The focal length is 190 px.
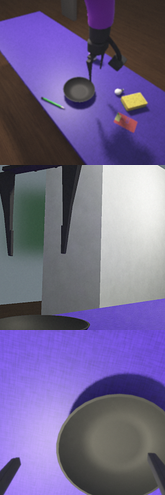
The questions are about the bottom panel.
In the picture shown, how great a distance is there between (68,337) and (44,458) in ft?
0.550

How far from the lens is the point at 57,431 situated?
0.265m

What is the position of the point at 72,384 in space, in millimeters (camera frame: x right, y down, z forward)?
(-12, -35, 240)

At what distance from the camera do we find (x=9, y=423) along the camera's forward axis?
26.8 centimetres

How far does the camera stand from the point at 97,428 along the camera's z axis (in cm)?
25.2

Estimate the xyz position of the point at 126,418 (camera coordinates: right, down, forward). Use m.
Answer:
(0.056, 0.008, 0.243)

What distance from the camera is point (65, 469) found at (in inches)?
9.85

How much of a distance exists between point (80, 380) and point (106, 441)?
0.088 metres

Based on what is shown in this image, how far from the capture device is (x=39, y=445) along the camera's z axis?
0.275 meters

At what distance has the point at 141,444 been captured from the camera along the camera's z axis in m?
0.254

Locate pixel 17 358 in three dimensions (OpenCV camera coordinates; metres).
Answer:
(-0.077, -0.064, 0.236)

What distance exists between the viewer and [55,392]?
24.6 centimetres

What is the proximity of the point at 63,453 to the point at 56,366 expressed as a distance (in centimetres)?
10.8

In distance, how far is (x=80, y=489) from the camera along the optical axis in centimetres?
25.7

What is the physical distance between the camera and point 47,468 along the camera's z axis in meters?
0.287

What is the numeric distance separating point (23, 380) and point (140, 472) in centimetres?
19.6
